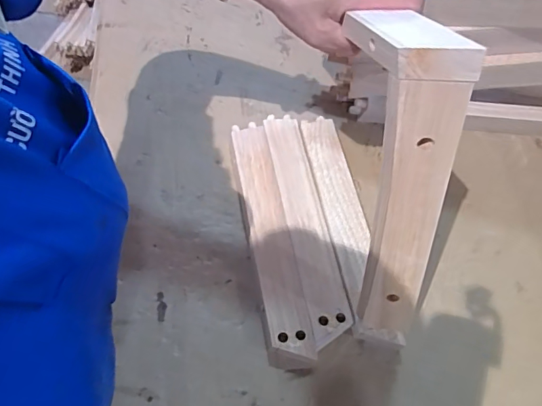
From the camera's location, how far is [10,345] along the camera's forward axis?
0.206 m

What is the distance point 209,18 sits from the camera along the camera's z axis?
705mm

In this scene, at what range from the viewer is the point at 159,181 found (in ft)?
1.795

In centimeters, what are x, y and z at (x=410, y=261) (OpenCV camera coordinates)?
(11.5, 4.9, 38.0)

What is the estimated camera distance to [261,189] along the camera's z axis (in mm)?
525

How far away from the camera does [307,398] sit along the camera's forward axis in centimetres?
43.2

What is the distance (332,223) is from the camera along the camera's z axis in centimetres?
51.2

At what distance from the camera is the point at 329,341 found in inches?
17.64

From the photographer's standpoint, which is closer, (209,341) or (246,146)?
(209,341)

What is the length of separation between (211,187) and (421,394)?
31.8 centimetres

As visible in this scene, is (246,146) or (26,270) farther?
(246,146)

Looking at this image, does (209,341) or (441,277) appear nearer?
(209,341)

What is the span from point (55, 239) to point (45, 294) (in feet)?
0.093

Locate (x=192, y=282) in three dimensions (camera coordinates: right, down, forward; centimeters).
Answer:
(-8.5, 8.6, 48.2)

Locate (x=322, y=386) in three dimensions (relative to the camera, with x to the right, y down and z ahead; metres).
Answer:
(0.049, 0.178, 0.438)

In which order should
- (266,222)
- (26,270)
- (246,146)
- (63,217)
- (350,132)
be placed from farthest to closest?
(350,132), (246,146), (266,222), (63,217), (26,270)

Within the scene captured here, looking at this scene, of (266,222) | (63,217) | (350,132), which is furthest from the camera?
(350,132)

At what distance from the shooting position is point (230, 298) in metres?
0.478

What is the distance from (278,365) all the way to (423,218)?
0.686 ft

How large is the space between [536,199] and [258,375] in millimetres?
399

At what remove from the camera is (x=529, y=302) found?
0.503 metres

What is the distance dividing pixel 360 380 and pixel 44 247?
1.104 feet

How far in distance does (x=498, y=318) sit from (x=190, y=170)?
0.386m
